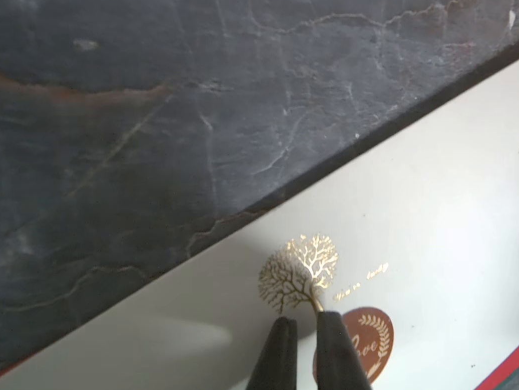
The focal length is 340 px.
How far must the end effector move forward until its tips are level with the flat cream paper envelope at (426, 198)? 30 millimetres.
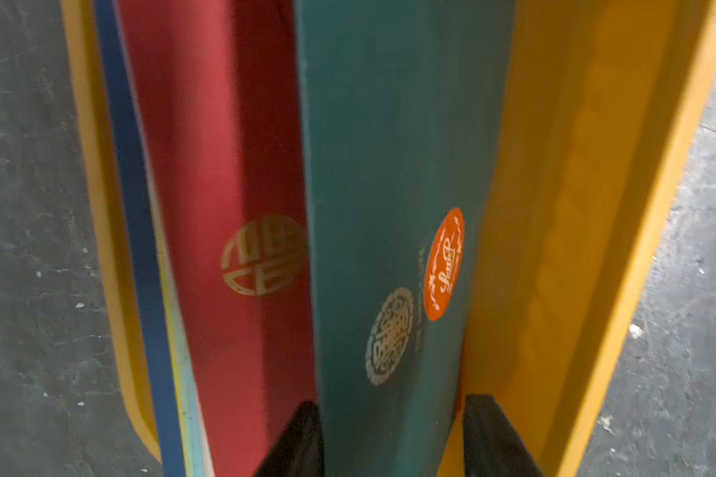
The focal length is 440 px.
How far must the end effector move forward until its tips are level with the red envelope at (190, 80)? 31 millimetres.
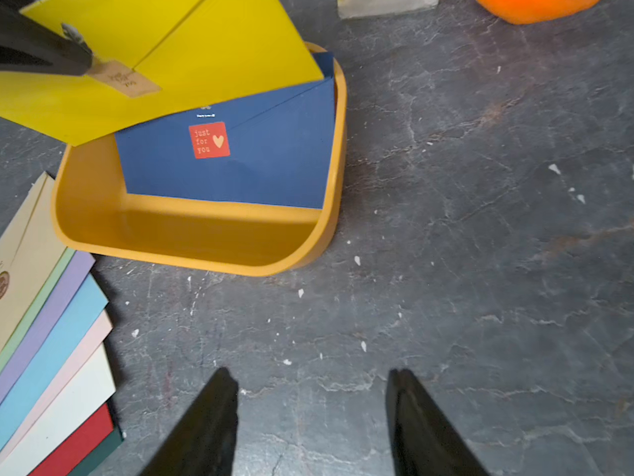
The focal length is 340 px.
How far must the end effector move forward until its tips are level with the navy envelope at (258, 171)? 174 millimetres.
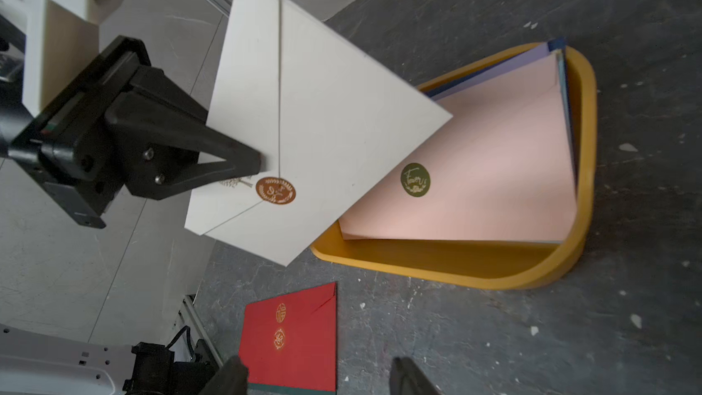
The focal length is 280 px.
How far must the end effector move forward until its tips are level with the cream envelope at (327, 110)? 92 millimetres.
